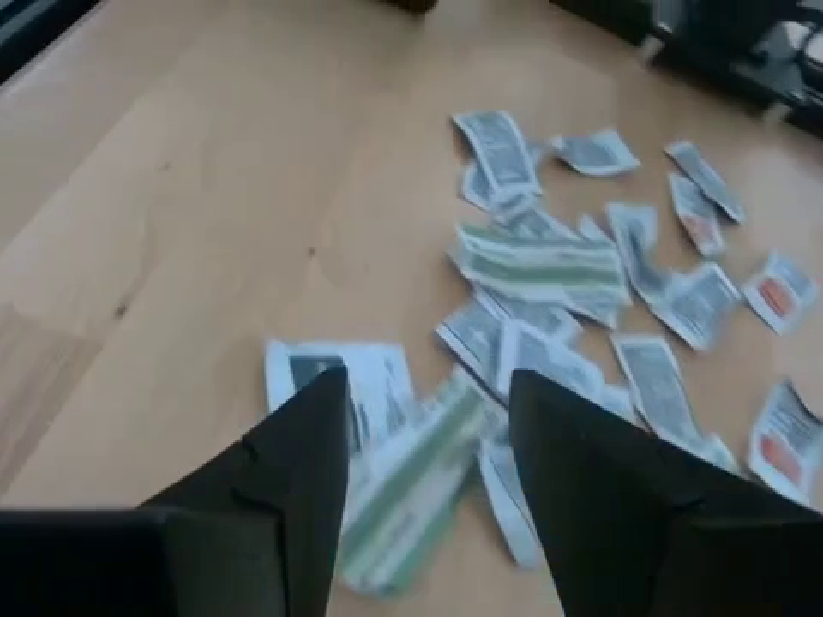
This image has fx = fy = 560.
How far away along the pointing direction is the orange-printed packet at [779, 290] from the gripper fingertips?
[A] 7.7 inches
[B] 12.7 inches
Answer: A
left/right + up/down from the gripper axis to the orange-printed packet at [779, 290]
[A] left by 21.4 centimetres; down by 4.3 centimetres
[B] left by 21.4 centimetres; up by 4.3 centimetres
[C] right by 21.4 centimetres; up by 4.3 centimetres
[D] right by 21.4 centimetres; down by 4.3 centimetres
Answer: D
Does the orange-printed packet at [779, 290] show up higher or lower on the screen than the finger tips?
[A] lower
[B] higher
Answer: B
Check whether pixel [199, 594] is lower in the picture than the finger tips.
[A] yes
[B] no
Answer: A
